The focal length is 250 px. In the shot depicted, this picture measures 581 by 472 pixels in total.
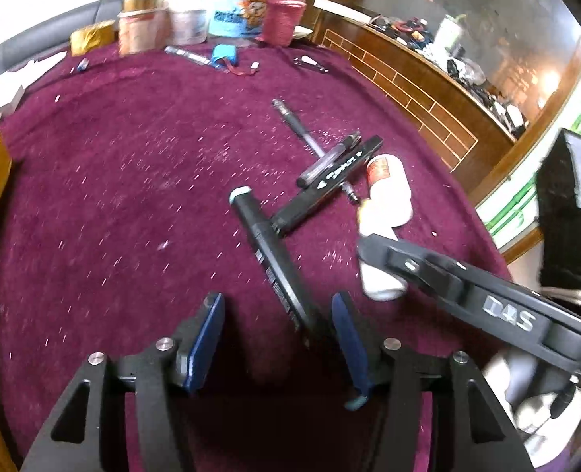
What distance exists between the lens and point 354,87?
34.1cm

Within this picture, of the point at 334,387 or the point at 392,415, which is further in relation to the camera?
the point at 334,387

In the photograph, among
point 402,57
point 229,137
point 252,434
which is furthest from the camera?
point 402,57

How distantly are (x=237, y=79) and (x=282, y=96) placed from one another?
0.066 m

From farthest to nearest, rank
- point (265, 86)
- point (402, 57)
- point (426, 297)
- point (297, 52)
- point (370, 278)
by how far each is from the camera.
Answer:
1. point (402, 57)
2. point (297, 52)
3. point (265, 86)
4. point (426, 297)
5. point (370, 278)

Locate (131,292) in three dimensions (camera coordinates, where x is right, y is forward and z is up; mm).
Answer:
(-86, 111, -31)

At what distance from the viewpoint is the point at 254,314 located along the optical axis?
0.417ft

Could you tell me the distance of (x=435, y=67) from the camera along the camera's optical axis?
60.7 cm

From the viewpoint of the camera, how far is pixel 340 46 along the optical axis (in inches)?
37.11

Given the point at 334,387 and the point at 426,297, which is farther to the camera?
the point at 426,297

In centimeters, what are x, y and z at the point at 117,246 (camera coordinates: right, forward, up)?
(-10.3, 12.0, -0.6)

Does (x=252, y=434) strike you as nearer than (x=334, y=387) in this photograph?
Yes

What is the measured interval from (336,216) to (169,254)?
120 mm

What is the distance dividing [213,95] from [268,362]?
0.257 meters

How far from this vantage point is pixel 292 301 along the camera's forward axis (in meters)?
0.126

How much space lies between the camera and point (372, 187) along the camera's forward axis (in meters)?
0.188

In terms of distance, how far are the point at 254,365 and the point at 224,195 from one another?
11.0cm

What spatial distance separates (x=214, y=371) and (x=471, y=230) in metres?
0.298

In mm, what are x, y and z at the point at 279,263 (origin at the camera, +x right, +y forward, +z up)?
(-6, 133, -15)

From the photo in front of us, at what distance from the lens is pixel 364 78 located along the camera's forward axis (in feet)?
1.211

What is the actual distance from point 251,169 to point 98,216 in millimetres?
119

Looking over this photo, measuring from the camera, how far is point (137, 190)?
14.4 centimetres

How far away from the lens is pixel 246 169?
0.595 feet
